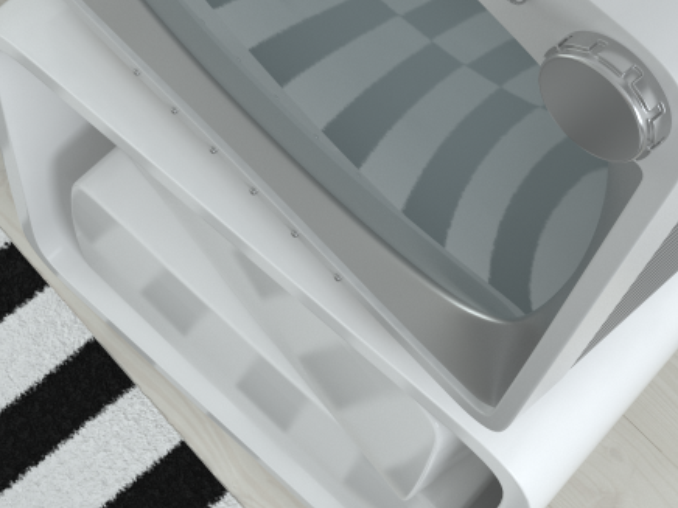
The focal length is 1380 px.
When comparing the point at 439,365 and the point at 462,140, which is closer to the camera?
the point at 462,140

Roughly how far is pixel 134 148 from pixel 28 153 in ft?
0.80

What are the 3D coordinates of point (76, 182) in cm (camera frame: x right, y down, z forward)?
(-20, -5, 105)

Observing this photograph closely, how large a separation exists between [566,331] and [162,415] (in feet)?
2.32

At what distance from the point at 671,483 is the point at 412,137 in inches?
29.1

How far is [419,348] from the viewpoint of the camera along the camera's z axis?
75 cm

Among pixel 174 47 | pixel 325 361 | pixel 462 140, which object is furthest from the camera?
pixel 325 361

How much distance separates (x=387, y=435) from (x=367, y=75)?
13.3 inches

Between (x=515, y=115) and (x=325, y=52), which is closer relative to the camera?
(x=515, y=115)

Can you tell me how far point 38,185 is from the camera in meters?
1.09

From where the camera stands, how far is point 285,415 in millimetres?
1052

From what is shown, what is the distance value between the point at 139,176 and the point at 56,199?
13 cm

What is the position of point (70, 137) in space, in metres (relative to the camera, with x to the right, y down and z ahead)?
(-0.21, -0.09, 1.08)

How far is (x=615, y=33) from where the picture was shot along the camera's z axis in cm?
44

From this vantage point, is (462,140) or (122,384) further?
(122,384)

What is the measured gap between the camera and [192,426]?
1.25m

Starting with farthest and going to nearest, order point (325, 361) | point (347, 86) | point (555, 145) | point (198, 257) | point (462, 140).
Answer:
point (198, 257), point (325, 361), point (347, 86), point (462, 140), point (555, 145)

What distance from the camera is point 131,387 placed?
1252 mm

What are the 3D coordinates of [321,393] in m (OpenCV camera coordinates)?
(-0.01, 0.10, 0.97)

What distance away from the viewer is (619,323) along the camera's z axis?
0.74m

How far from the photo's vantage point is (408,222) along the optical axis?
70cm

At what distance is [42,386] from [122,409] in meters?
0.08

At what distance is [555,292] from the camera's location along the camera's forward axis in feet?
2.10
